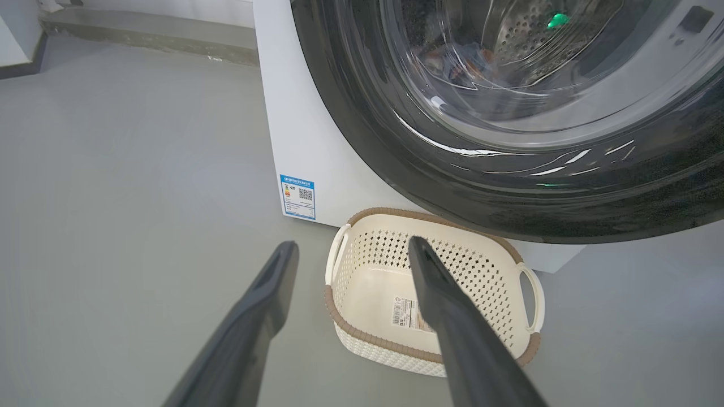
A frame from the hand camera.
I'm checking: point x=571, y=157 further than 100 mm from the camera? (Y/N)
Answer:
Y
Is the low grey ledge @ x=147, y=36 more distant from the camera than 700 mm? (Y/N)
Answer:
Y
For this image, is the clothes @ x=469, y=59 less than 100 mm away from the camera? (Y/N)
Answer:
N
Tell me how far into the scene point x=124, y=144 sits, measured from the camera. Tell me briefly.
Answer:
About 718 mm.
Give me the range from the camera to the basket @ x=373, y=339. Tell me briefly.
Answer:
314 mm or so.
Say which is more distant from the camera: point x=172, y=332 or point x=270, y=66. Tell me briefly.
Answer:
Point x=172, y=332 is further.
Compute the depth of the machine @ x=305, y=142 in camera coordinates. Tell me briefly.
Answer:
The machine @ x=305, y=142 sits about 438 mm away.
